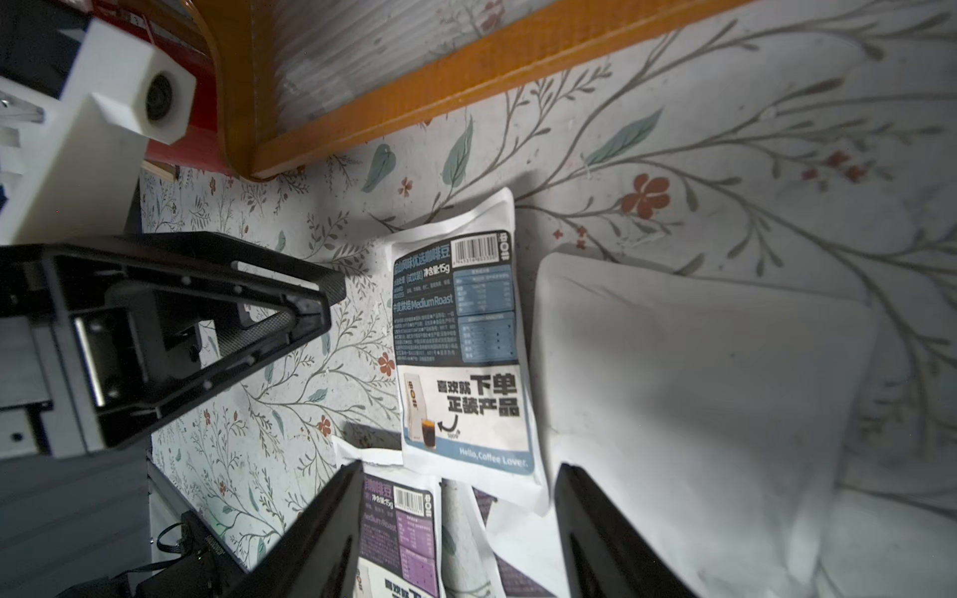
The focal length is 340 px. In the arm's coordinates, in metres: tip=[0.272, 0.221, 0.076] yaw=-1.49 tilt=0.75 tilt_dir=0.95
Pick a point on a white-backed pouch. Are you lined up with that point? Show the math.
White-backed pouch: at (470, 434)
Going straight down, the gripper lands at: (549, 416)
Offset right in the picture ~ -0.034 m
Offset up in the picture ~ -0.011 m
Picture right, in the arm's axes = (cos(yaw), sin(yaw)) = (cos(-1.49), sin(-1.49)) = (0.081, -0.997)
Picture up, in the arm's axes = (-sin(yaw), cos(yaw)) = (0.997, 0.081)
Move = offset right * picture right + offset up * picture up = -0.034 * (0.081, -0.997) + (-0.011) * (0.997, 0.081) = (-0.014, 0.033) m
Goal = tip + move = (0.272, 0.221) + (-0.014, 0.033) = (0.258, 0.254) m
Length of the move = sqrt((-0.014)**2 + 0.033**2) = 0.036 m
Lined up (within 0.02 m)? 0.036 >= 0.02, so no
